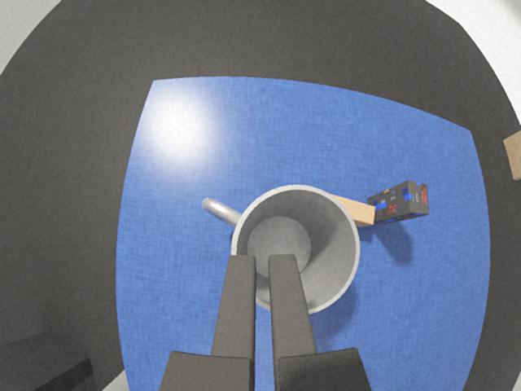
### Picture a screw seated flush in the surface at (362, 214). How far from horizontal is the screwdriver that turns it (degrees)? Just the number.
90

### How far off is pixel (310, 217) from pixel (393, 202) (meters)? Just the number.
0.088

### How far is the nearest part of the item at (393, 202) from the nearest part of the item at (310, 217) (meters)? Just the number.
0.068

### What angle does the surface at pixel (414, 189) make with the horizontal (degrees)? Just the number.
0

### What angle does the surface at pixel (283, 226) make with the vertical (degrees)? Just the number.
90

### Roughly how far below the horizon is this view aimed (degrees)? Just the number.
77

